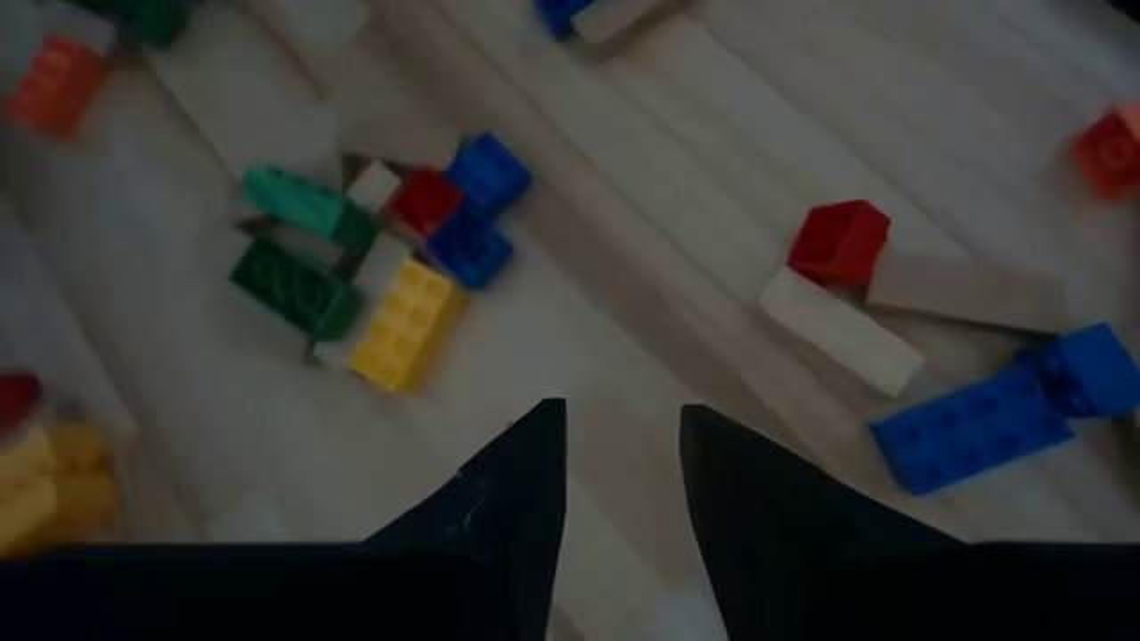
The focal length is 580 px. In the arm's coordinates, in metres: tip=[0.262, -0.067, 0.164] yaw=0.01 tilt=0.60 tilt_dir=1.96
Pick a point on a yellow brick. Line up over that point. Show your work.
Yellow brick: at (414, 319)
Spot straight below the gripper: (690, 432)
Error right in the image ≈ -0.134 m
Error up in the image ≈ 0.056 m
Image right, in the arm's axes = (cos(yaw), sin(yaw)) = (cos(0.01), sin(0.01)) = (1.000, 0.010)
Image up, in the arm's axes = (-sin(yaw), cos(yaw)) = (-0.010, 1.000)
Move = error right × image right + error up × image up = -0.134 × (1.000, 0.010) + 0.056 × (-0.010, 1.000) = (-0.135, 0.055) m
Target = tip + move = (0.262, -0.067) + (-0.135, 0.055) = (0.127, -0.012) m
Length of the move = √((-0.135)² + 0.055²) = 0.146 m
Lined up to begin with (within 0.02 m)? 0.146 ≥ 0.02, so no
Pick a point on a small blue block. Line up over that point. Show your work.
Small blue block: at (492, 178)
Spot straight below the gripper: (690, 432)
Error right in the image ≈ -0.094 m
Error up in the image ≈ 0.129 m
Image right, in the arm's axes = (cos(yaw), sin(yaw)) = (cos(0.01), sin(0.01)) = (1.000, 0.010)
Image up, in the arm's axes = (-sin(yaw), cos(yaw)) = (-0.010, 1.000)
Move = error right × image right + error up × image up = -0.094 × (1.000, 0.010) + 0.129 × (-0.010, 1.000) = (-0.095, 0.128) m
Target = tip + move = (0.262, -0.067) + (-0.095, 0.128) = (0.167, 0.061) m
Length of the move = √((-0.095)² + 0.128²) = 0.159 m
Lined up to begin with (within 0.02 m)? 0.159 ≥ 0.02, so no
